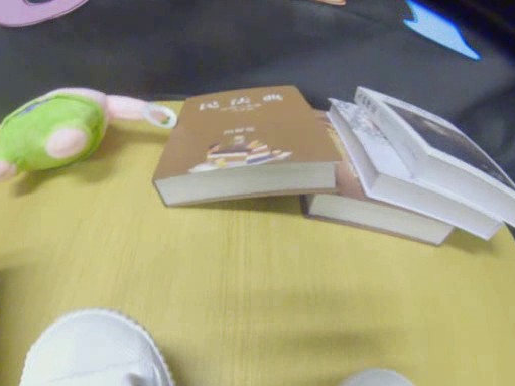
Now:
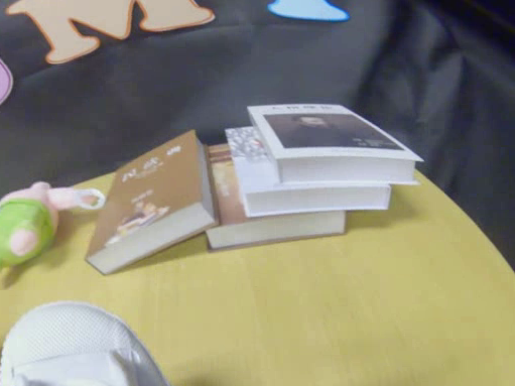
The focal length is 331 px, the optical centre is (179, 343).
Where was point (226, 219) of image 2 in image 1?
[343, 189]
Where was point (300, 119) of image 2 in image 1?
[423, 121]
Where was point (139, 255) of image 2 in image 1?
[223, 196]
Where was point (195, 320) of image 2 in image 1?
[287, 296]
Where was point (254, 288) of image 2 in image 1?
[355, 276]
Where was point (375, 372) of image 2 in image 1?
out of view
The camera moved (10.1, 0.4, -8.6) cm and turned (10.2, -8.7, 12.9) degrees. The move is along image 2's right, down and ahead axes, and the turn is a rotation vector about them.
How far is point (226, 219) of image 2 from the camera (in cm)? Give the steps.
Same point in image 1: (343, 189)
Lens distortion: too large to triangulate
Estimated depth ≈ 34.4 cm
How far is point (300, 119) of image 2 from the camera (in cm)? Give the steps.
Same point in image 1: (423, 121)
Lens distortion: too large to triangulate
Estimated depth ≈ 33.8 cm
